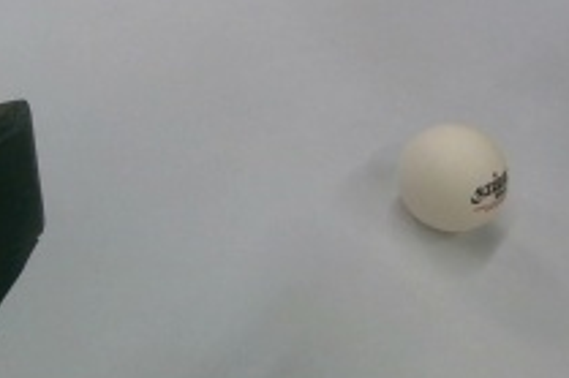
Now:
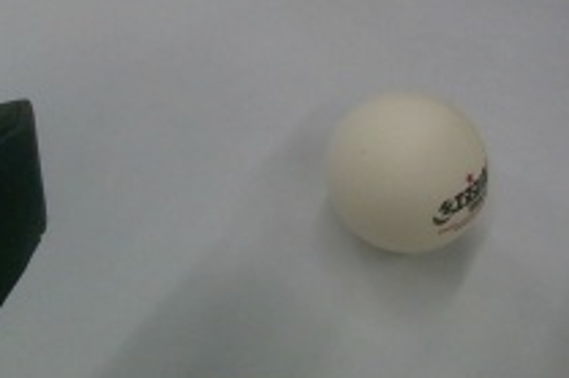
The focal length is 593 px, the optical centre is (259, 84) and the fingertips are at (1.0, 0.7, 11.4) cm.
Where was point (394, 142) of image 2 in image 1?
[445, 149]
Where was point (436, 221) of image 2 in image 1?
[473, 201]
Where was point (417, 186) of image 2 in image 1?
[460, 176]
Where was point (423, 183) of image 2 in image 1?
[464, 174]
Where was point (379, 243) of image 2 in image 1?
[430, 222]
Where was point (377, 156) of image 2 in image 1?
[433, 157]
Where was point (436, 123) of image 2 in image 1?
[472, 140]
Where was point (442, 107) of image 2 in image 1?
[478, 133]
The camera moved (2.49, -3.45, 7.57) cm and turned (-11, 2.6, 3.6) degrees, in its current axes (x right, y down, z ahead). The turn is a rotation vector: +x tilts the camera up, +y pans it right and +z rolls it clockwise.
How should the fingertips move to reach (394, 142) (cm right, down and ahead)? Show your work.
In image 1: (445, 149)
Lens distortion: small
Without the rotation = (445, 149) rotated by (11, -2.6, -3.6) degrees = (416, 24)
Parallax in y = 24 - 142 = -118 px
Pixels from centre = 24 - 84 = -60 px
Depth = (focal length * move down - pixels from centre * move ahead) / parallax = (593 * (-3.45) - (-60) * 7.57) / (-118) = (-2045.85 - (-454.2)) / (-118) = -1591.65 / (-118) = 13.5 cm
Right of the camera = (x - centre x) * depth / focal length = (394 - 259) * 13.5 / 593 = 3.1 cm
Down from the camera = (y - centre y) * depth / focal length = (142 - 84) * 13.5 / 593 = 1.3 cm
From the fingertips = (right, down, depth) - fingertips = (3.1, 1.3, 13.5) - (1.0, 0.7, 11.4) = (2.1, 0.6, 2.1) cm
Between the fingers? no
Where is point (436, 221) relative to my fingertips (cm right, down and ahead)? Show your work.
In image 1: (473, 201)
Lens distortion: small
Without the rotation = (473, 201) rotated by (11, -2.6, -3.6) degrees = (443, 73)
Parallax in y = 73 - 221 = -148 px
Pixels from centre = 73 - 84 = -11 px
Depth = (focal length * move down - pixels from centre * move ahead) / parallax = (593 * (-3.45) - (-11) * 7.57) / (-148) = (-2045.85 - (-83.27)) / (-148) = -1962.58 / (-148) = 13.3 cm
Right of the camera = (x - centre x) * depth / focal length = (436 - 259) * 13.3 / 593 = 4.0 cm
Down from the camera = (y - centre y) * depth / focal length = (221 - 84) * 13.3 / 593 = 3.1 cm
From the fingertips = (right, down, depth) - fingertips = (4.0, 3.1, 13.3) - (1.0, 0.7, 11.4) = (3.0, 2.4, 1.9) cm
Between the fingers? no
